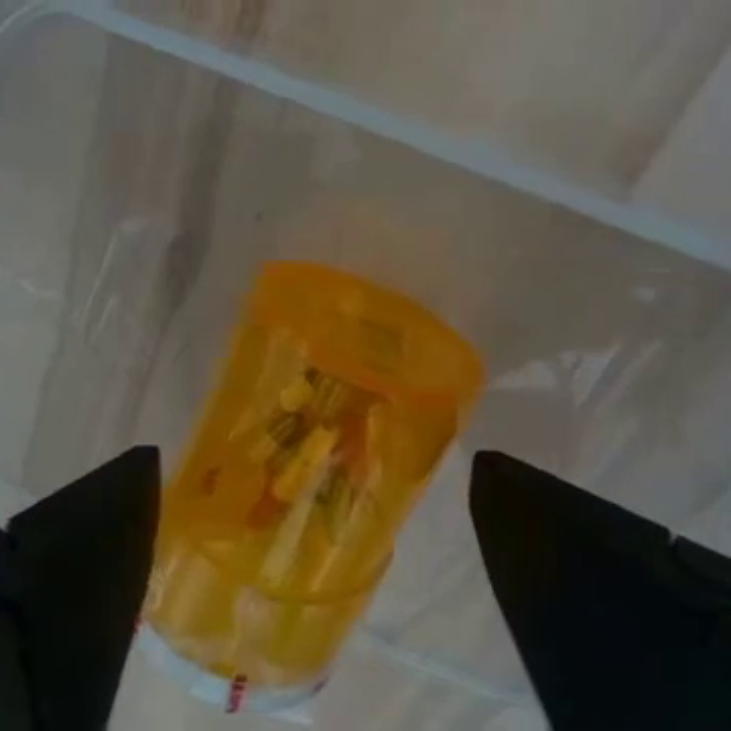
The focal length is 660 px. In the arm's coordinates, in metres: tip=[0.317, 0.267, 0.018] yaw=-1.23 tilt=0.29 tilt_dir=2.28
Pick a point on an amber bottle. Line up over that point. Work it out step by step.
Amber bottle: at (315, 490)
Where the gripper would land: (329, 487)
Offset right in the picture ~ -0.002 m
Offset up in the picture ~ 0.000 m
Picture right, in the arm's axes = (cos(yaw), sin(yaw)) = (cos(-1.23), sin(-1.23)) = (0.334, -0.942)
Picture up, in the arm's axes = (-sin(yaw), cos(yaw)) = (0.942, 0.334)
Move = offset right * picture right + offset up * picture up = -0.002 * (0.334, -0.942) + 0.000 * (0.942, 0.334) = (-0.001, 0.002) m
Goal = tip + move = (0.317, 0.267) + (-0.001, 0.002) = (0.316, 0.269) m
Length of the move = sqrt((-0.001)**2 + 0.002**2) = 0.002 m
Already lined up (within 0.02 m)? 0.002 < 0.02, so yes
